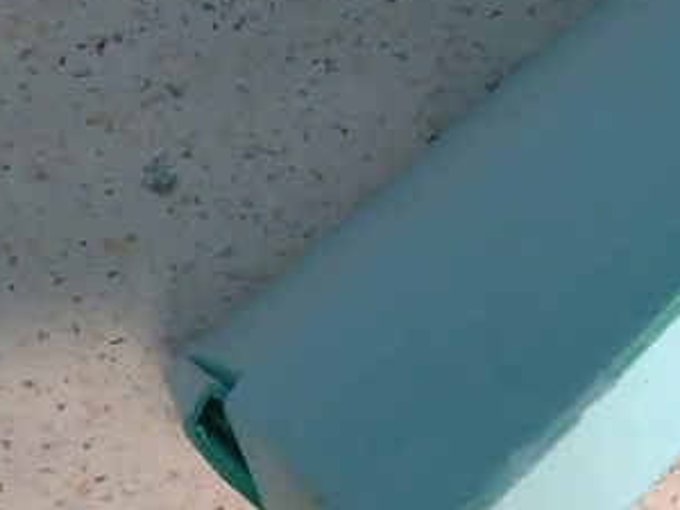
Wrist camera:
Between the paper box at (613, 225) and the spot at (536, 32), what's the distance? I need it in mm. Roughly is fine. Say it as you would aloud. one hundred thirty-six millimetres
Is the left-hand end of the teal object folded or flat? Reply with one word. Folded
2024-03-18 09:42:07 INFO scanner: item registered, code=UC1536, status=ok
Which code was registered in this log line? The registered code is UC1536.
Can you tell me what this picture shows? A blue-green, box-like object with a folded end lies diagonally on a pale speckled surface, partly in shadow.
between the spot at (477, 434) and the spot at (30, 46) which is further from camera the spot at (30, 46)
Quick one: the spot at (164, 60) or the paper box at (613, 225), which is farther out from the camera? the spot at (164, 60)
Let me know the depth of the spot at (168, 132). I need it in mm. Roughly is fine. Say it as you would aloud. two hundred two millimetres
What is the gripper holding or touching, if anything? No gripper is clearly visible
